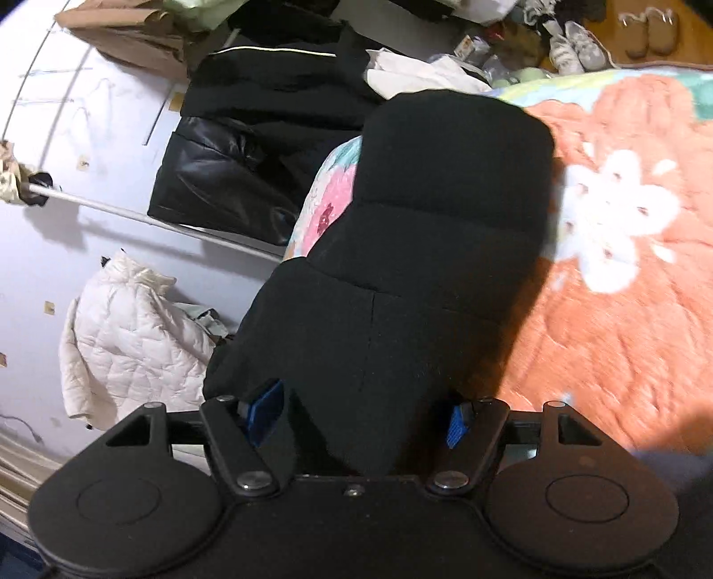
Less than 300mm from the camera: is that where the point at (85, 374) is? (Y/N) N
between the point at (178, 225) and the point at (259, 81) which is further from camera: the point at (178, 225)
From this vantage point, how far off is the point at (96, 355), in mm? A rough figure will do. about 760mm
